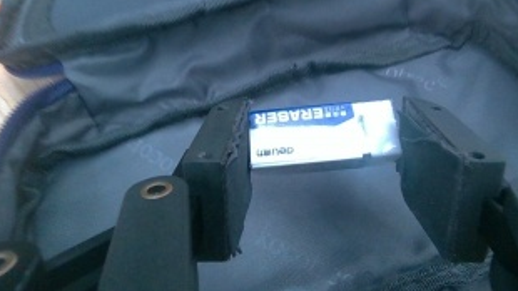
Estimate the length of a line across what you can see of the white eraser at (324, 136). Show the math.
Real span ≈ 1.6 cm
Edge pixels: (322, 105), (326, 164)
Apparent span = √((326 − 322)² + (164 − 105)²) = 59 px
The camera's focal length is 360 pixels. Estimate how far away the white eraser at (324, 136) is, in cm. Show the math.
Depth = focal length × real span / apparent span = 360 × 1.6 / 59 = 9.8 cm
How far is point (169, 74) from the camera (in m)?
0.160
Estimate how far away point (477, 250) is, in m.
0.074
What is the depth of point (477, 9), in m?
0.157
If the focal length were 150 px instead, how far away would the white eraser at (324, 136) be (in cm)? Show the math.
Depth = focal length × real span / apparent span = 150 × 1.6 / 59 = 4.1 cm
